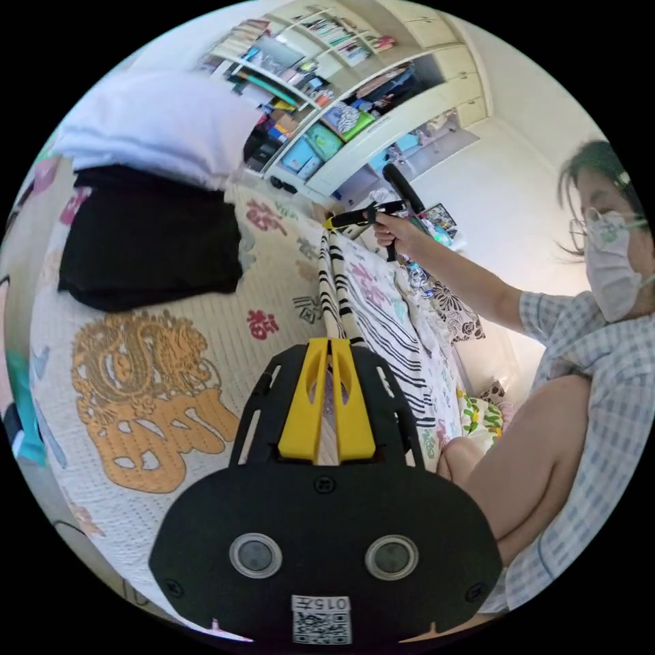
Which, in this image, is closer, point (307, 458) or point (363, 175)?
point (307, 458)

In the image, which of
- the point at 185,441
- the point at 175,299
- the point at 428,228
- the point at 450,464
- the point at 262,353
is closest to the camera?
the point at 185,441

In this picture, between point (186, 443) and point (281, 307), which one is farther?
point (281, 307)

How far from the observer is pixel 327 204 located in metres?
2.244

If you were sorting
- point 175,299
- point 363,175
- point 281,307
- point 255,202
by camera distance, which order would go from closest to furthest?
point 175,299 < point 281,307 < point 255,202 < point 363,175

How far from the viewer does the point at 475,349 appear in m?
1.705

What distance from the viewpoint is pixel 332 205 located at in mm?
2291

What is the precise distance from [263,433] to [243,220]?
437mm

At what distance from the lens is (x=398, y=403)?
7.8 centimetres

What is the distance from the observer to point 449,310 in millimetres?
1530

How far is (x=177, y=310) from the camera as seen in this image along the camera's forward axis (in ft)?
0.656

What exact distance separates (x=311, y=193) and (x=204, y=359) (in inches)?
98.95

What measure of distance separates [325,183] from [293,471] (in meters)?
2.604

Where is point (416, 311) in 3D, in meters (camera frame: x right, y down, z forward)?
(0.467, -0.123, 0.966)

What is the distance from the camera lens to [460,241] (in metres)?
1.663

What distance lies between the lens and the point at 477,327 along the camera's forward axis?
149.9 cm

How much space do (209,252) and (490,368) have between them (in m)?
2.435

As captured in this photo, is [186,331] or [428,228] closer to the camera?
[186,331]

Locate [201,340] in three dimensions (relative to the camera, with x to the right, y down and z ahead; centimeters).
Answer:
(-16.3, 0.8, 21.1)

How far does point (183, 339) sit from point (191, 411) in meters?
0.087

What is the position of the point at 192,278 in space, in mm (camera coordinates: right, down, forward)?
(-185, -74, 211)

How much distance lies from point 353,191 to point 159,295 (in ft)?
10.044

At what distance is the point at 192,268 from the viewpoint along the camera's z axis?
0.692 feet
